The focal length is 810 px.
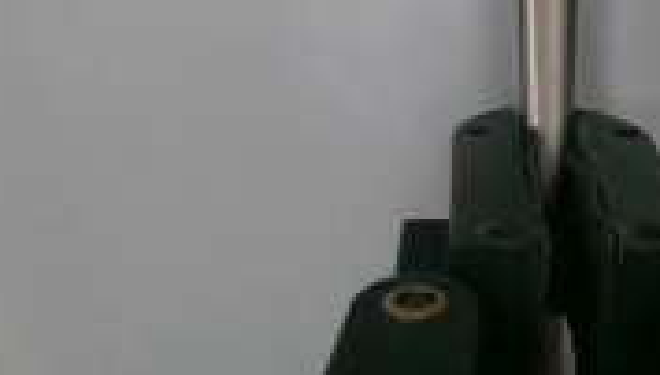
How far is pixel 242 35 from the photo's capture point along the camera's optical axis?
0.117 m

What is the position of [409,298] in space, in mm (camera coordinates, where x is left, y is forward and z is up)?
(-7, 70, -9)

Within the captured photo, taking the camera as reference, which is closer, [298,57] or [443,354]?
[443,354]

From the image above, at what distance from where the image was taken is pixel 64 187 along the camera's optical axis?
0.122 metres

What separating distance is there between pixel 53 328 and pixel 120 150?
27mm

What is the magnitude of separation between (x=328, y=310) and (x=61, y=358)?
0.125 ft

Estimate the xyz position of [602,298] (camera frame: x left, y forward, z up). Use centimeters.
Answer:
(-2.5, 7.3, -1.0)

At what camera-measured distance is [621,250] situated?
0.069 metres

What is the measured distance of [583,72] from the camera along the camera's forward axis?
0.325 feet

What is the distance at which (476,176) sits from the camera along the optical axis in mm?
82

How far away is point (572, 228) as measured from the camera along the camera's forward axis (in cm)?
8.5

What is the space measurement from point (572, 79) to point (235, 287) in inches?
2.18

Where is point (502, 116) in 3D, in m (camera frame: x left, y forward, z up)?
(-0.020, 0.093, 0.008)

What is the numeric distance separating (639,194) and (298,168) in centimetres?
5.3

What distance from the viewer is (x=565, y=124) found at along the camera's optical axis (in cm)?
9.1

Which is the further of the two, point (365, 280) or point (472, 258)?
point (365, 280)

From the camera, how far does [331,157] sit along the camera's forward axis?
115 mm

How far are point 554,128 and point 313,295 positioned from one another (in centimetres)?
4.4

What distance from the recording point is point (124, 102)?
12.0 centimetres
